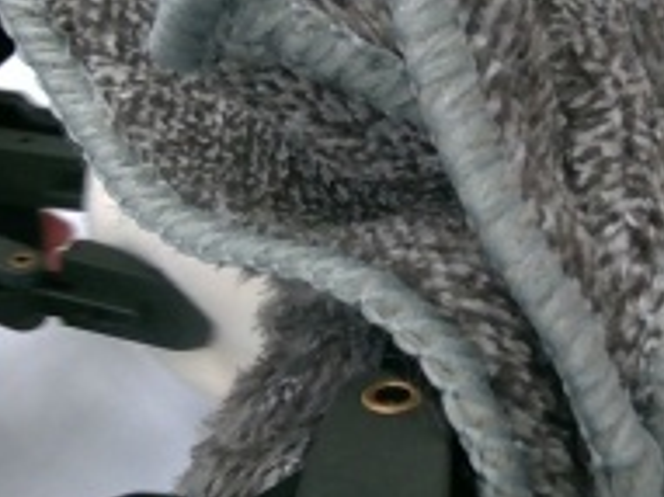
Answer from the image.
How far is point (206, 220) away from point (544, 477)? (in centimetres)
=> About 4.8cm.
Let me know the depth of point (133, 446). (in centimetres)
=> About 31.1cm.
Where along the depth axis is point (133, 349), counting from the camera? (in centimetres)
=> About 33.9cm.
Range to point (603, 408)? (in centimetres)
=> About 6.8cm.
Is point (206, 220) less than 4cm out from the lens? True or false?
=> False.
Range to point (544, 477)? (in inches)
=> About 2.8in.
